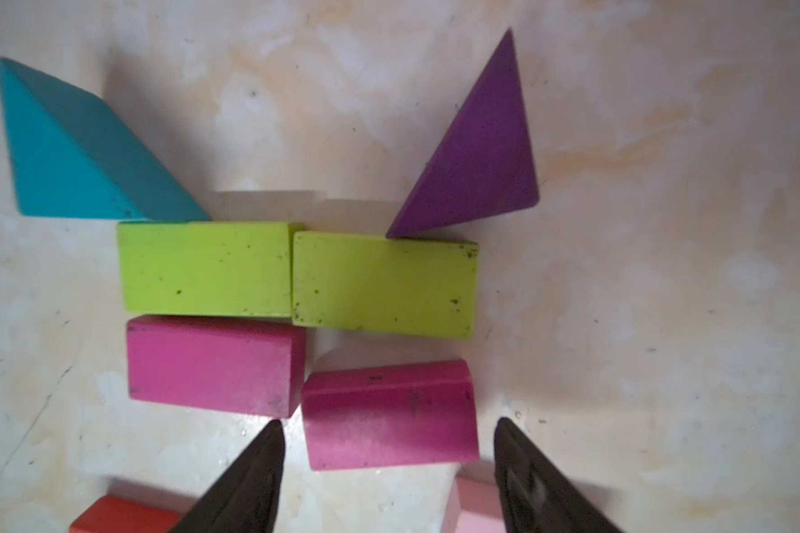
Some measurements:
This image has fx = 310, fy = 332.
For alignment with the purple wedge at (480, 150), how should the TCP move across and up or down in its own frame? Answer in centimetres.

2.3 centimetres right, 7.8 centimetres up

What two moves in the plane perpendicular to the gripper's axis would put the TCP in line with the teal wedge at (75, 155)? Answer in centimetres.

8.8 centimetres left, 7.6 centimetres up

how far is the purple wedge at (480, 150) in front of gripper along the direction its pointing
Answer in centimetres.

2.0 centimetres

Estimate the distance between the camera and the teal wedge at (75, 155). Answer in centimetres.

8.5 centimetres

